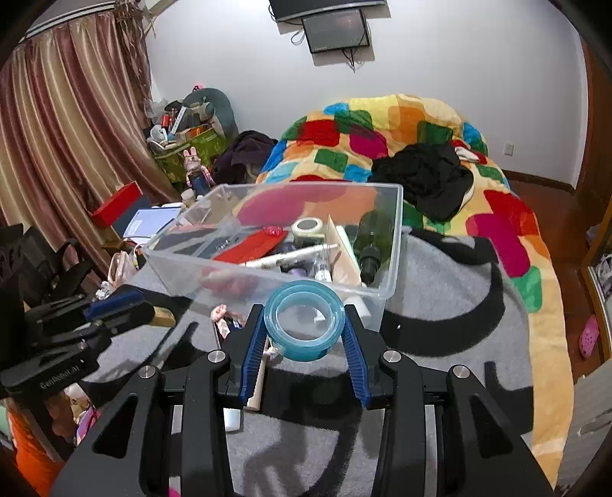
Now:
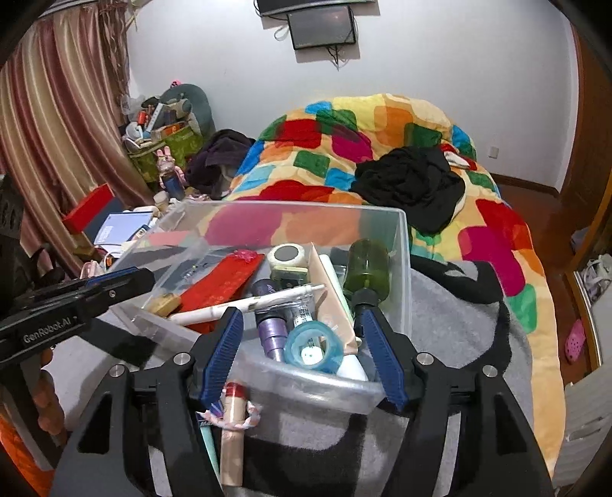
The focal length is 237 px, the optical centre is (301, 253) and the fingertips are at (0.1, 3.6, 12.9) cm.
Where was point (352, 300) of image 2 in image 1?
[360, 255]
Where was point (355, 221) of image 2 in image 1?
[363, 197]
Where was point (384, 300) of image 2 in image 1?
[387, 259]
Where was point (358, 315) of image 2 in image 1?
[365, 266]
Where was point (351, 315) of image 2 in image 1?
[359, 266]
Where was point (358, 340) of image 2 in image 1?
[363, 284]
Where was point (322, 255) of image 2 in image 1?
[337, 226]
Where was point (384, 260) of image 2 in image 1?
[387, 227]
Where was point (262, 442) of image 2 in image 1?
[281, 371]
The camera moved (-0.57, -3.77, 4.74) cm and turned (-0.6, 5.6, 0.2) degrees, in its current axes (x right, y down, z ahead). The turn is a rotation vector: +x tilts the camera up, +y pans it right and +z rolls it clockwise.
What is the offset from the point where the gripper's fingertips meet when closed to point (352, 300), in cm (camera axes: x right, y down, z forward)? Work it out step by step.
Same point in image 1: (360, 255)
Lens distortion: small
With the camera's turn undone = (360, 255) rotated by (0.6, -5.6, -0.2) degrees = (336, 252)
Disparity in y = 252 - 300 = -48 px
Pixels from centre = 252 - 253 = -1 px
Depth = (focal length × move down - pixels from centre × move ahead) / disparity = (237 × (-3.77) - (-1) × 4.74) / (-48) = (-893.49 - (-4.74)) / (-48) = -888.75 / (-48) = 18.5 cm
Right of the camera ≈ 4.2 cm
Down from the camera ≈ 3.7 cm
Offset = (right, down, depth) - fingertips = (4.2, 3.7, 18.5) - (0.1, 3.6, 12.9) = (4.1, 0.1, 5.6) cm
Is that point where the fingertips would close? no
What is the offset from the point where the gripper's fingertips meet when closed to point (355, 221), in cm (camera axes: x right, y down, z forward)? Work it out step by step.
Same point in image 1: (363, 197)
Lens distortion: too large to triangulate
Depth ≈ 21.6 cm
Right of the camera = (x - centre x) × depth / focal length = (355 - 301) × 21.6 / 237 = 4.9 cm
Down from the camera = (y - centre y) × depth / focal length = (221 - 253) × 21.6 / 237 = -2.9 cm
Offset = (right, down, depth) - fingertips = (4.9, -2.9, 21.6) - (0.1, 3.6, 12.9) = (4.8, -6.5, 8.7) cm
Is that point where the fingertips would close? no
